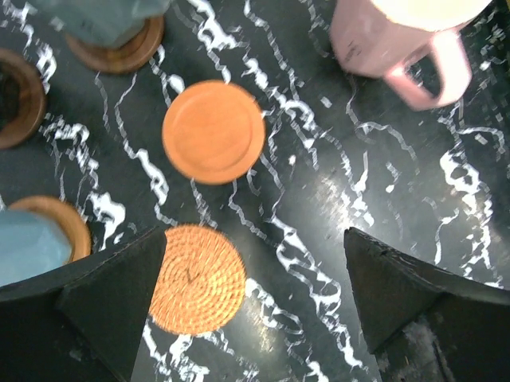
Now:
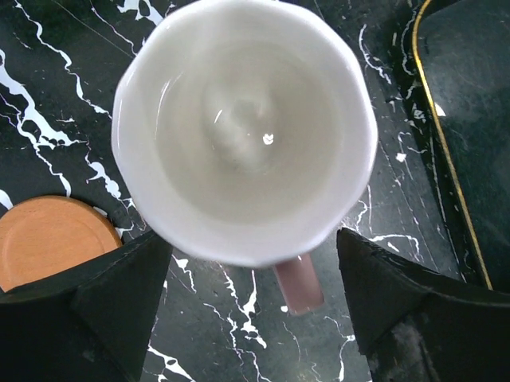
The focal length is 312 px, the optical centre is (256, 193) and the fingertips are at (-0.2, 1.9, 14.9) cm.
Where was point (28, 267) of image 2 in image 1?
[190, 135]
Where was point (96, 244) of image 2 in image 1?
[247, 121]
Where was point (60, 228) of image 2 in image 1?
[221, 106]
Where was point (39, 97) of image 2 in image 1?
[217, 13]
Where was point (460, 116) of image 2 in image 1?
out of view
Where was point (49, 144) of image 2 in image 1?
[218, 47]
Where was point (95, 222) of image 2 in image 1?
[248, 101]
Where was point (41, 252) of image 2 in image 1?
[203, 124]
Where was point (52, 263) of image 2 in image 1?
[209, 133]
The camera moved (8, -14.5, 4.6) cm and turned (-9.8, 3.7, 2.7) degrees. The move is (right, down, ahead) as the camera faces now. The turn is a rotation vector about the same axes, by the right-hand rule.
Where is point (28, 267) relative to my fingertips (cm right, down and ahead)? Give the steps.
In image 1: (190, 135)
Lens distortion: small
Corrected for the turn = (190, 135) rotated by (9.8, -3.7, -2.7) degrees = (161, 80)
Shift in y = 80 - 267 = -187 px
Pixels from centre = 80 - 193 = -113 px
Depth = (focal length * move down - pixels from centre * move ahead) / shift = (312 * (-14.5) - (-113) * 4.6) / (-187) = (-4524 - (-519.8)) / (-187) = -4004.2 / (-187) = 21.4 cm
Right of the camera ≈ -15.9 cm
Down from the camera ≈ 5.1 cm
From the fingertips = (right, down, depth) - fingertips = (-15.9, 5.1, 21.4) - (-0.2, 1.9, 14.9) = (-15.7, 3.2, 6.5) cm
Between the fingers? no
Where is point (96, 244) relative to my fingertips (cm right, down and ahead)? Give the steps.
In image 1: (247, 121)
Lens distortion: small
Corrected for the turn = (247, 121) rotated by (9.8, -3.7, -2.7) degrees = (221, 62)
Shift in y = 62 - 244 = -182 px
Pixels from centre = 62 - 193 = -131 px
Depth = (focal length * move down - pixels from centre * move ahead) / shift = (312 * (-14.5) - (-131) * 4.6) / (-182) = (-4524 - (-602.6)) / (-182) = -3921.4 / (-182) = 21.5 cm
Right of the camera = (x - centre x) * depth / focal length = (96 - 256) * 21.5 / 312 = -11.0 cm
Down from the camera = (y - centre y) * depth / focal length = (244 - 193) * 21.5 / 312 = 3.5 cm
From the fingertips = (right, down, depth) - fingertips = (-11.0, 3.5, 21.5) - (-0.2, 1.9, 14.9) = (-10.8, 1.6, 6.6) cm
Between the fingers? no
